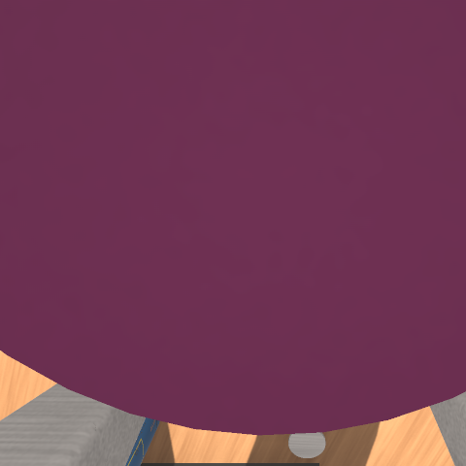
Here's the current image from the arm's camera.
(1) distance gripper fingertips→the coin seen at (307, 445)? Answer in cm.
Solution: That's about 14 cm.
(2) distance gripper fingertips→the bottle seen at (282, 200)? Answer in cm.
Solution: That's about 10 cm.
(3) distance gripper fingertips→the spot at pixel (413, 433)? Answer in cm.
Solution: That's about 15 cm.
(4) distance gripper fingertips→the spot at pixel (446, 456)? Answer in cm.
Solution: That's about 17 cm.
